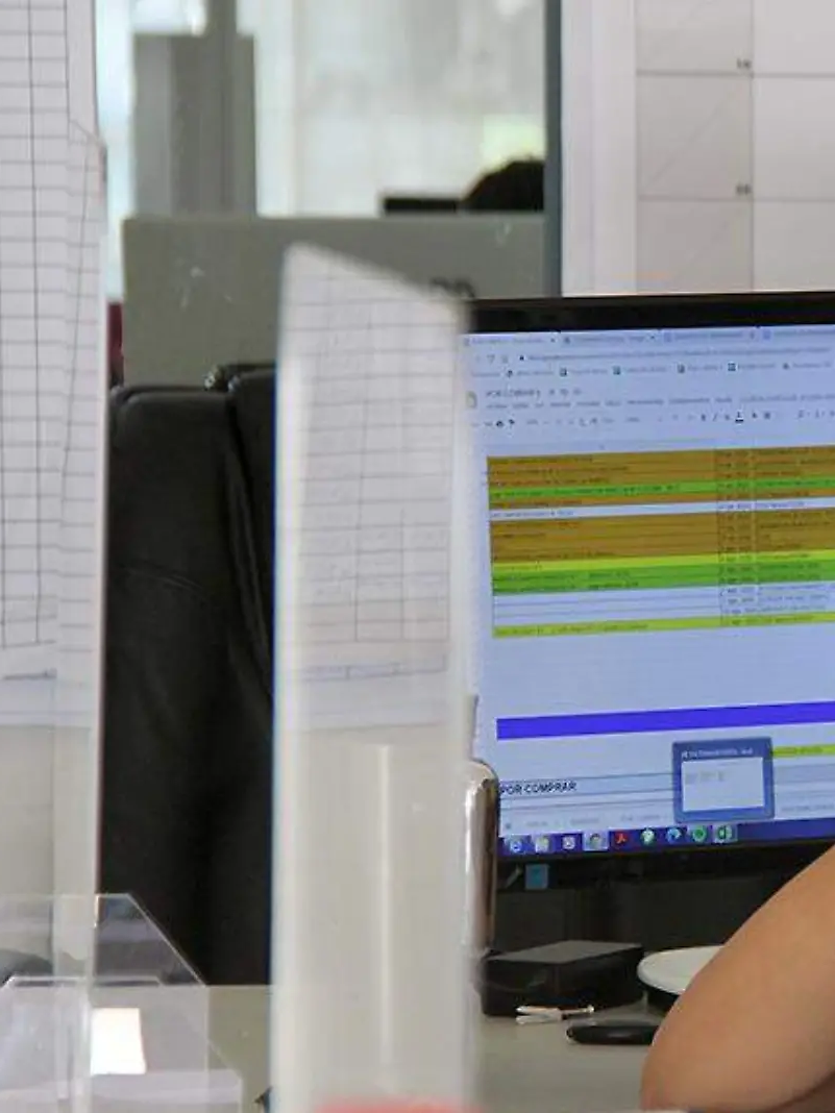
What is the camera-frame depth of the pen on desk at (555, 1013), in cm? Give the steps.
Opposite edges: (515, 1013), (595, 1013)
True span parallel to the image plane ≈ 4.7 cm
Apparent span = 595 − 515 = 80 px
Focal length ≈ 5690 px
Depth = focal length × true span ÷ apparent span = 5690 × 4.7 ÷ 80 = 334.3 cm
